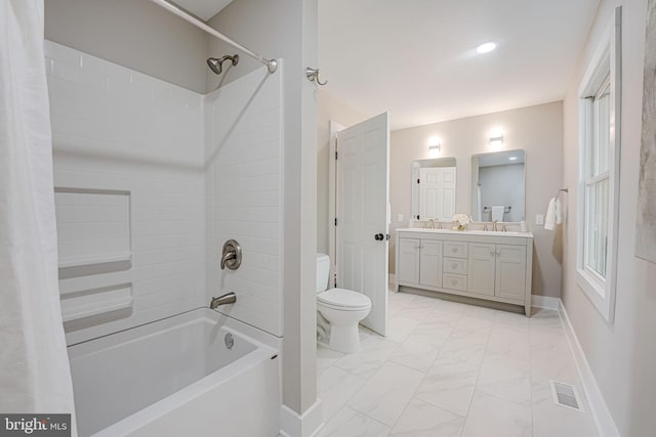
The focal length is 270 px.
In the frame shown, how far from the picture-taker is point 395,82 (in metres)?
2.68

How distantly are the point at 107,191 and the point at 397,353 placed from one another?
224 centimetres

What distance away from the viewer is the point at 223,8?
66.9 inches

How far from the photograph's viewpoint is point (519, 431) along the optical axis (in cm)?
137

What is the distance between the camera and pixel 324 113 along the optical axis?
9.30ft

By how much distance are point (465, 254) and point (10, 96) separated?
11.7ft

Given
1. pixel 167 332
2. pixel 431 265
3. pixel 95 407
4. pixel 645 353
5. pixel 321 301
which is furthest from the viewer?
pixel 431 265

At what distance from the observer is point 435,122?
3.84 meters

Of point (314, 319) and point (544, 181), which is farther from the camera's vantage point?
point (544, 181)

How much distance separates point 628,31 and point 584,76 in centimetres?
96

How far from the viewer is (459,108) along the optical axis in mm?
3328

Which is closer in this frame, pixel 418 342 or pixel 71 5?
pixel 71 5

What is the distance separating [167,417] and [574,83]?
12.1 feet

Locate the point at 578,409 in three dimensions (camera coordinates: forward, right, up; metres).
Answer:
(1.51, 1.42, -1.09)

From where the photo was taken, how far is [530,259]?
2832 mm

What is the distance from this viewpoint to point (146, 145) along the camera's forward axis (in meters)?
1.55

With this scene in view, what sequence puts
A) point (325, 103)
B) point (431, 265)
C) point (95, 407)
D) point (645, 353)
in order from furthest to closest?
1. point (431, 265)
2. point (325, 103)
3. point (95, 407)
4. point (645, 353)

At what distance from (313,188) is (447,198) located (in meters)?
2.96

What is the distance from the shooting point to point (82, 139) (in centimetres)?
133

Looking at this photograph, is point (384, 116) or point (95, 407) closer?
point (95, 407)

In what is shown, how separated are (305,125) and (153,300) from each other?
1.36 metres

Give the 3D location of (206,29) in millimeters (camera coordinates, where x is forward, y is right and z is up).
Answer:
(1127, -515, 805)

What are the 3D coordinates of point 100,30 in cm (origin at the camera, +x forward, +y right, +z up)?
(140, -119, 99)
